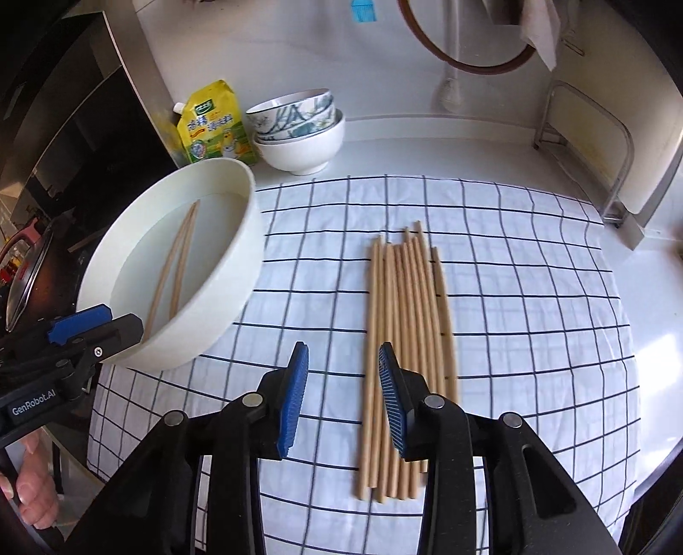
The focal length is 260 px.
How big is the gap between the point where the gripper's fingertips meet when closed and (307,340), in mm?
109

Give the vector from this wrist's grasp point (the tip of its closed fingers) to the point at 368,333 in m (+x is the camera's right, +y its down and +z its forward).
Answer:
(0.020, 0.000, 0.095)

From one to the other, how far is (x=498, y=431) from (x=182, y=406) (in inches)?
10.64

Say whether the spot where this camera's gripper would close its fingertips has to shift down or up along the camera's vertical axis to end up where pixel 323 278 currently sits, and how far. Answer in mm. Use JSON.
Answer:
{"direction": "up", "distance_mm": 49}

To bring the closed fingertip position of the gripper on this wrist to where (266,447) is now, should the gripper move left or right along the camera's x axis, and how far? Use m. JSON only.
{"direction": "left", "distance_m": 0.023}

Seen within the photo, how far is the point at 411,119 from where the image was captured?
14.44 inches

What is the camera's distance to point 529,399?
172 millimetres

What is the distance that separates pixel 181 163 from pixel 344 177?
308 millimetres

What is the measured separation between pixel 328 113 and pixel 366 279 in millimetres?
224

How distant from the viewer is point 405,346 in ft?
0.700

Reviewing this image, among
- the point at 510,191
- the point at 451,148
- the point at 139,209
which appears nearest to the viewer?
the point at 510,191

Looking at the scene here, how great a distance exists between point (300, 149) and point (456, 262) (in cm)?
23.4

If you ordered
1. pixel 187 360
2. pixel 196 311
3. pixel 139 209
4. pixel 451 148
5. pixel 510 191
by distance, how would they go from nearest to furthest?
pixel 196 311 → pixel 187 360 → pixel 510 191 → pixel 139 209 → pixel 451 148

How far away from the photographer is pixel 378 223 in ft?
0.953

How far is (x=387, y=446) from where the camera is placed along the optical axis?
0.572 ft

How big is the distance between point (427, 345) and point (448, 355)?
0.020 meters

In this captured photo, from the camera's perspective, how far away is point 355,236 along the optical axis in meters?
0.287

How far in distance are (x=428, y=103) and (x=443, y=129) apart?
0.185 ft

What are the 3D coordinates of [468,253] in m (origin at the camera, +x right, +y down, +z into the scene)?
(0.134, -0.040, 0.256)

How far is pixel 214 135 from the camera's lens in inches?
14.27

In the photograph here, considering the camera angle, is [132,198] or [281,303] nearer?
[281,303]

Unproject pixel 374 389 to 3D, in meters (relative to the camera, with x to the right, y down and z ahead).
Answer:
(0.025, 0.079, 0.200)

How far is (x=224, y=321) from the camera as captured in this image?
8.82 inches

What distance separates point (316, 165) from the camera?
1.109 feet

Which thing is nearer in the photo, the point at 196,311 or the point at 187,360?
the point at 196,311

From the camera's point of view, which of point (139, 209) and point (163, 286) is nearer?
point (163, 286)

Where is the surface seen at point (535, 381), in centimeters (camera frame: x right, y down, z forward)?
(17.2, 8.1, 17.8)
